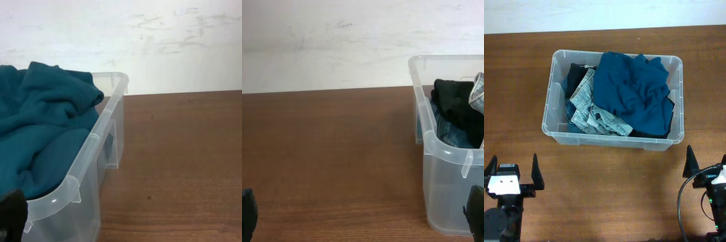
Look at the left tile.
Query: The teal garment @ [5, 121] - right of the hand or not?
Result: no
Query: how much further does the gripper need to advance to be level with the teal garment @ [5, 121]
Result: 0.127 m
